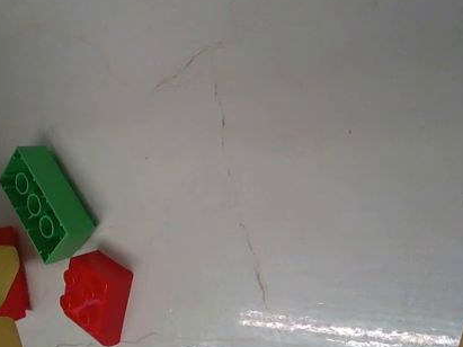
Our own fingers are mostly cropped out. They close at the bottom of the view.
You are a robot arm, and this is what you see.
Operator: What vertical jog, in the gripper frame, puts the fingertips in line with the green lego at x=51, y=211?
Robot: Down: 5.6 cm
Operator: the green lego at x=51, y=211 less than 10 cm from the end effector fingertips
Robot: Nope
